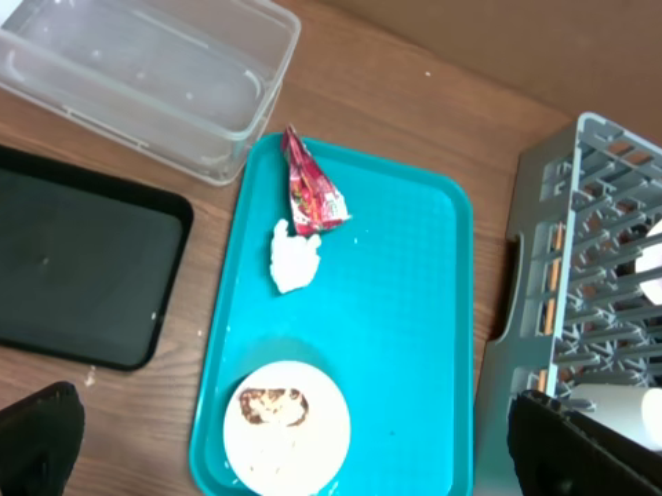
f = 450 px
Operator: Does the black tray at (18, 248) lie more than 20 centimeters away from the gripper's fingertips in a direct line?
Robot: yes
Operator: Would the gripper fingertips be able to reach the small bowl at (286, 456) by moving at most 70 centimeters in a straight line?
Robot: yes
